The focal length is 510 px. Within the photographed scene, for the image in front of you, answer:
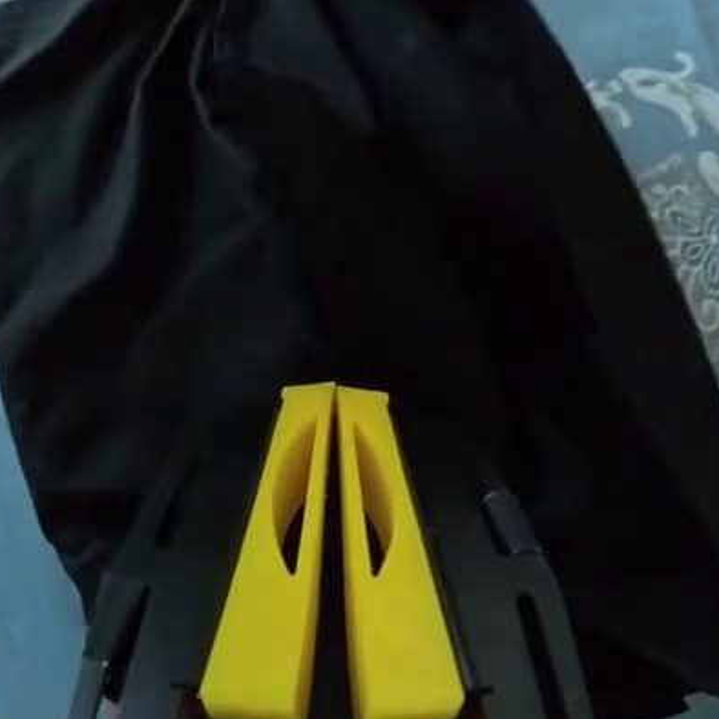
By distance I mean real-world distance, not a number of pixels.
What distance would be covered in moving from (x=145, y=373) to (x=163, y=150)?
0.189m

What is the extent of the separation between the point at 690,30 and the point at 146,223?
0.610 metres

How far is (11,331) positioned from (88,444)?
11.5 cm

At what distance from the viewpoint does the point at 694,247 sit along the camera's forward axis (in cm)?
38.6

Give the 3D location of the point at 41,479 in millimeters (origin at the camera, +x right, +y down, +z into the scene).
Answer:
(-232, 83, 322)

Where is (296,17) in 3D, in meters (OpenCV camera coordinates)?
(-0.057, -0.331, 0.434)

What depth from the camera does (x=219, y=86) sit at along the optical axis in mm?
406

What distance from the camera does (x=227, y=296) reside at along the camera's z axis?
368 mm

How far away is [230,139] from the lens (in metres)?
0.395

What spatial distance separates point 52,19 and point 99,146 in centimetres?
19.2

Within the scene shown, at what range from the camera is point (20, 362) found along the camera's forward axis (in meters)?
0.339

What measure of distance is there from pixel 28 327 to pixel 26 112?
0.746ft

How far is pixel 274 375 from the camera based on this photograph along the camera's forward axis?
0.346m

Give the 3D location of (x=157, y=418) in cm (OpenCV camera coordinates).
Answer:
(-14.3, 4.0, 34.2)

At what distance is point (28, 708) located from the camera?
292 millimetres

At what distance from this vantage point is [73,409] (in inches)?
13.28

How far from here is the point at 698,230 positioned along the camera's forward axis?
0.390m

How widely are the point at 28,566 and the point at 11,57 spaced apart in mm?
487
